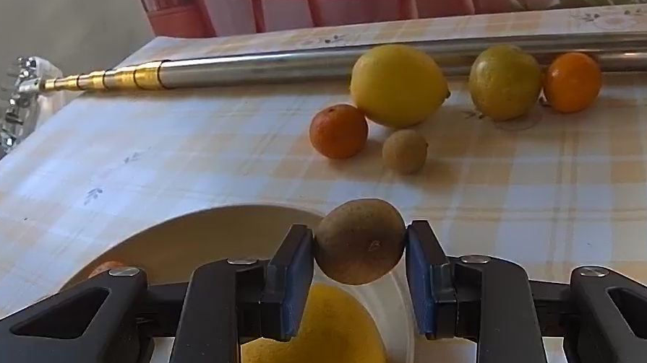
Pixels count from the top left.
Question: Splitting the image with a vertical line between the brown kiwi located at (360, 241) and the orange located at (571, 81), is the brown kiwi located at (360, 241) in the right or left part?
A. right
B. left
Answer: B

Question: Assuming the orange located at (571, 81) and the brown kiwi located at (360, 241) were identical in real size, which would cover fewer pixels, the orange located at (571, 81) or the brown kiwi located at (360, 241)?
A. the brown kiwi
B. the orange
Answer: B

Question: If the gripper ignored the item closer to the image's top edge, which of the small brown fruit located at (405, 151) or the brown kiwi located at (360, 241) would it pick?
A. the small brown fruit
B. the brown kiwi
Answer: B

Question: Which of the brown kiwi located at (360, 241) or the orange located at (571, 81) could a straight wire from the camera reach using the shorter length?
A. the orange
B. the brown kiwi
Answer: B

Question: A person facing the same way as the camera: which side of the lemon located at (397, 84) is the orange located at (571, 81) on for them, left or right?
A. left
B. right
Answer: B

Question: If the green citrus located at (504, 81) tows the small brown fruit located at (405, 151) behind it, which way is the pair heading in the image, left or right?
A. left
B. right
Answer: B

